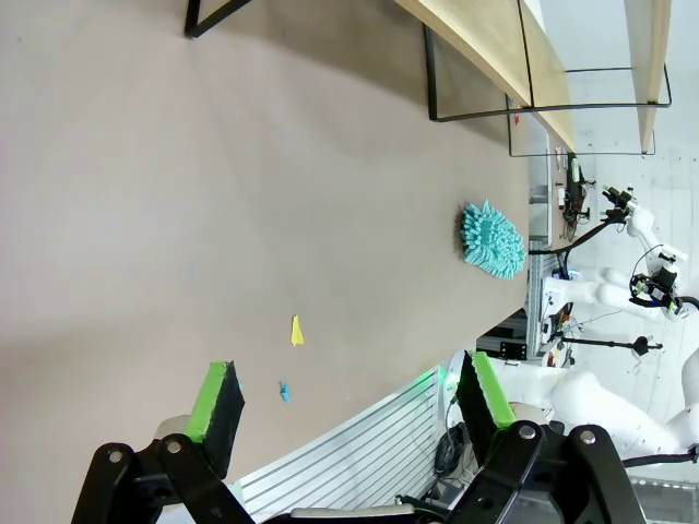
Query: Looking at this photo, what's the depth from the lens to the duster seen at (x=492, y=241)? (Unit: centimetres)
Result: ~68.0 cm
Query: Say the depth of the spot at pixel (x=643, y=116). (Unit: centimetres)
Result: ~45.4 cm
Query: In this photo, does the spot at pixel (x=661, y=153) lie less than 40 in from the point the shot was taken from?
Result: no
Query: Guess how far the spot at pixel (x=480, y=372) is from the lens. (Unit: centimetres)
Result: ~12.0 cm
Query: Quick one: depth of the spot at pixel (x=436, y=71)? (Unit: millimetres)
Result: ~582 mm
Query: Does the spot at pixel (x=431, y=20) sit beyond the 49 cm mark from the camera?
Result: no
